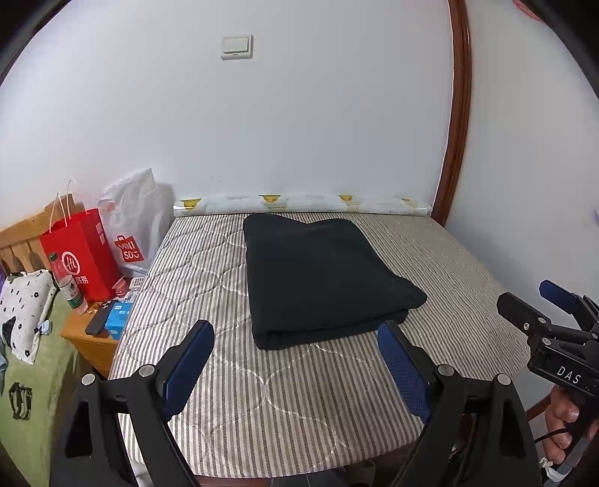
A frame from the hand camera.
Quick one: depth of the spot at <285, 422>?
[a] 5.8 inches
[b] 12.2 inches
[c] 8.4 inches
c

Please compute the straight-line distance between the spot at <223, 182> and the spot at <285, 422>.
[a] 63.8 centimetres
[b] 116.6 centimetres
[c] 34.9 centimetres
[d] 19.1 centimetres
a

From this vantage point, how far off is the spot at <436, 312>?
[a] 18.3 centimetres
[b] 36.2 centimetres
b

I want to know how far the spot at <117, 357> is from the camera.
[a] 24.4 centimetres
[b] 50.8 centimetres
a

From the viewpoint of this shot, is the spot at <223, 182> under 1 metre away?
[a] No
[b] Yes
b

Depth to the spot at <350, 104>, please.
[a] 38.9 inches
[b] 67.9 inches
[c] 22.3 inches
c

